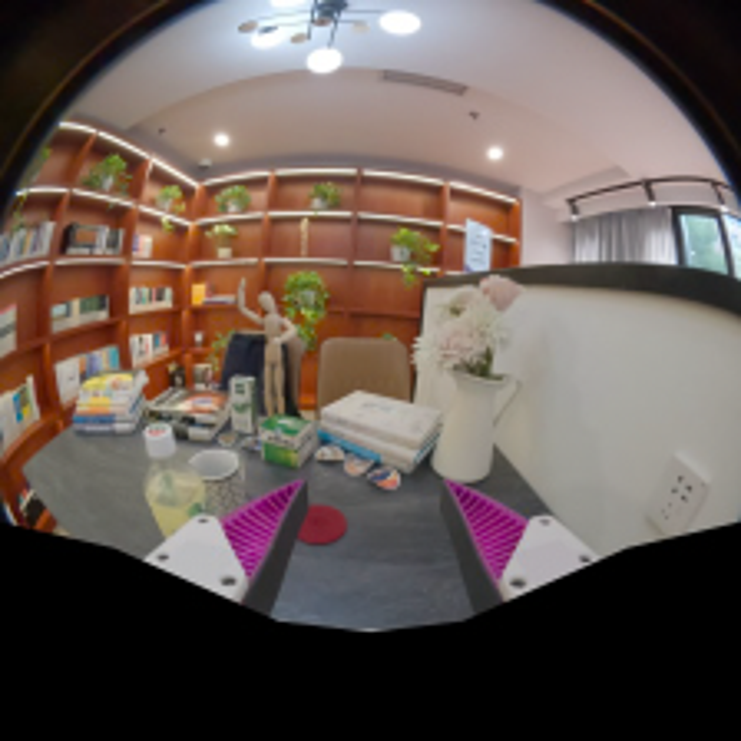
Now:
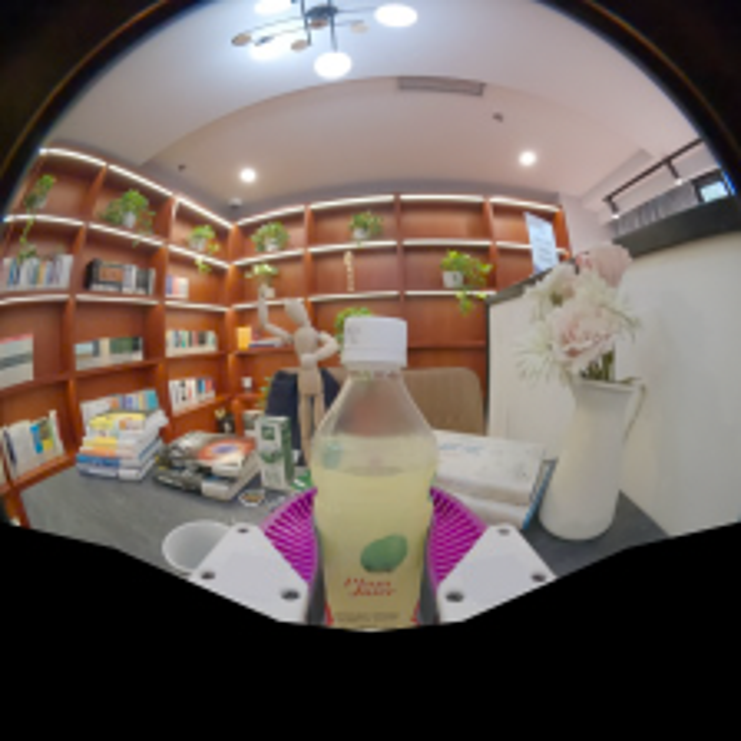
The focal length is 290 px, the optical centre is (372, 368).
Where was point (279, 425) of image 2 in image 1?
[248, 383]
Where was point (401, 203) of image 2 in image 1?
[363, 177]
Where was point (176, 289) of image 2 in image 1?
[141, 247]
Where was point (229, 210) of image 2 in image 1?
[198, 170]
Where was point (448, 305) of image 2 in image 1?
[392, 277]
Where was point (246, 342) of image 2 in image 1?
[200, 298]
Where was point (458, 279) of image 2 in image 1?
[405, 254]
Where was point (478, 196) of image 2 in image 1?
[438, 180]
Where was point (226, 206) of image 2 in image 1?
[195, 167]
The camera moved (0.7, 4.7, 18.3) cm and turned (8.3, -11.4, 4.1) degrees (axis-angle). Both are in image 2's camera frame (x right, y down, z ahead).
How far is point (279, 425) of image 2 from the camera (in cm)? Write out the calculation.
Match in image 1: (248, 383)
Lens distortion: too large to triangulate
Estimated depth: about 45.2 cm
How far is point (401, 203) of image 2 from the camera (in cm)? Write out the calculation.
Match in image 1: (363, 177)
Lens distortion: too large to triangulate
Estimated depth: about 223.9 cm
